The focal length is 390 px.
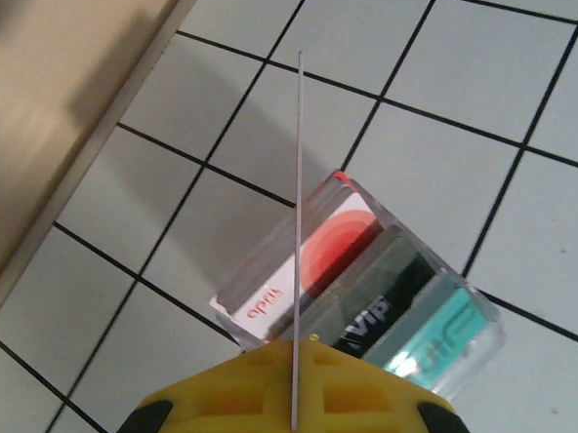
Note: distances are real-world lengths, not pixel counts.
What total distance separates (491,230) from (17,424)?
35.7 cm

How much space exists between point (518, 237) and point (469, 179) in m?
0.047

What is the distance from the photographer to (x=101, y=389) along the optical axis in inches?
10.57

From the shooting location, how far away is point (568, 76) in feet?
0.845

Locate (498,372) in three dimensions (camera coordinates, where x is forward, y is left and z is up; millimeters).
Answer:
(219, -119, -89)

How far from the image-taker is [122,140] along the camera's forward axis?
0.327 meters

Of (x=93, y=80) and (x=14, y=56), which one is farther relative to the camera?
(x=93, y=80)

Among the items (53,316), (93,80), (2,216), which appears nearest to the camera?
(53,316)

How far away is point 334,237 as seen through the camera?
19.1 cm

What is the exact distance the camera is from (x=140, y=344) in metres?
0.271

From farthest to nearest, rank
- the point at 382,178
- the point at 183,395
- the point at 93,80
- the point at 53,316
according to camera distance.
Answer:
the point at 93,80
the point at 53,316
the point at 382,178
the point at 183,395

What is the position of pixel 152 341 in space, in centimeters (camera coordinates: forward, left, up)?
(27.0, 9.6, -8.9)

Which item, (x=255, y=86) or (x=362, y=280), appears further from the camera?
(x=255, y=86)

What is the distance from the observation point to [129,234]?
11.78 inches

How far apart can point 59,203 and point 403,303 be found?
11.46 inches

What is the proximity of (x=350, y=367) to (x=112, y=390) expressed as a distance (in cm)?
25.1

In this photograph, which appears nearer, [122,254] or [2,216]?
[122,254]

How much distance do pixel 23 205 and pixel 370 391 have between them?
1.175ft

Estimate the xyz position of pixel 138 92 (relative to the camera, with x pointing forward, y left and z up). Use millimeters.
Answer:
(338, 133, 110)

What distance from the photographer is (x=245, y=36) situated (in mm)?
328

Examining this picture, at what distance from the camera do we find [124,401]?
262 millimetres

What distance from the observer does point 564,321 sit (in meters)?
0.218

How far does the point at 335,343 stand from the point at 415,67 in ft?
0.679
